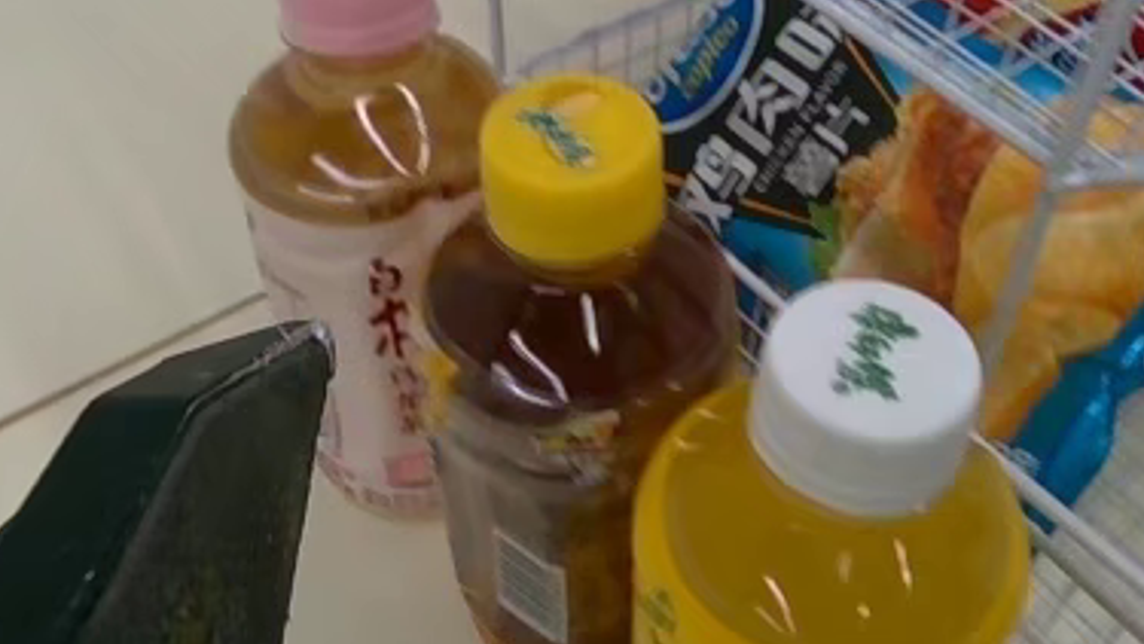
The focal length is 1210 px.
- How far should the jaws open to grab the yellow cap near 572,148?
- The yellow cap near 572,148: about 2.8 centimeters.
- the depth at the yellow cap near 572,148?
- 19.1 centimeters.
